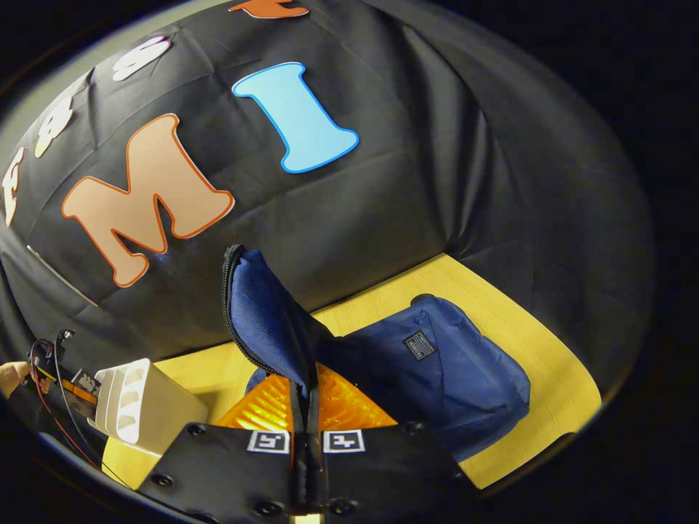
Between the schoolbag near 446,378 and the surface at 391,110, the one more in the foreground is the schoolbag near 446,378.
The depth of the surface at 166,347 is 48.2 cm.
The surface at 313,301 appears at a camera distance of 52.6 cm.
